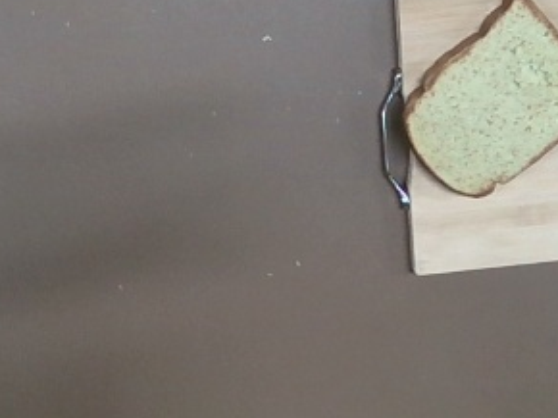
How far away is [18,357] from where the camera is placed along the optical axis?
670 mm

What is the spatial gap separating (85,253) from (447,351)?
33.4 cm

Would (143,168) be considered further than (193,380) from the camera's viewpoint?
No

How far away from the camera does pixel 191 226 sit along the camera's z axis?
2.096ft

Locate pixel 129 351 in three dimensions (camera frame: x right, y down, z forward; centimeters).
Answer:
(-13.5, 12.9, 67.2)

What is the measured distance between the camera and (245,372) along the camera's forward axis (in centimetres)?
68.3

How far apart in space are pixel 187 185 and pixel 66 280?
0.456 feet

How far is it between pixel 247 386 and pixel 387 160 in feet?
0.80

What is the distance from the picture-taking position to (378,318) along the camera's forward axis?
67.1 centimetres

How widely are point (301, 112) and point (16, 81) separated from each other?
23.5 cm

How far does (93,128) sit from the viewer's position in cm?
61.0

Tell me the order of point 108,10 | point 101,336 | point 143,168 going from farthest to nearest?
point 101,336, point 143,168, point 108,10

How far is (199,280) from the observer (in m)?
0.65

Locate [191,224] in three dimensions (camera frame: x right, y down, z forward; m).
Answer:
(-0.076, 0.013, 0.638)

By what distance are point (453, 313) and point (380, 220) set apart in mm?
110

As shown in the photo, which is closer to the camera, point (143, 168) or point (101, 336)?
point (143, 168)

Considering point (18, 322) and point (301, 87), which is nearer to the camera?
point (301, 87)

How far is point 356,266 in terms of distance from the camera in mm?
656

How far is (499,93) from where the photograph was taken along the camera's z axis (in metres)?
0.59

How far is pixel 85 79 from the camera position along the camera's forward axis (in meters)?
0.60

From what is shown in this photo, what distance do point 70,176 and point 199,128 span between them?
4.63 inches

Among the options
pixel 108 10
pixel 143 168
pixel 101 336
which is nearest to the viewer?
pixel 108 10

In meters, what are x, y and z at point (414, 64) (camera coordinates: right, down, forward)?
(0.107, -0.115, 0.596)
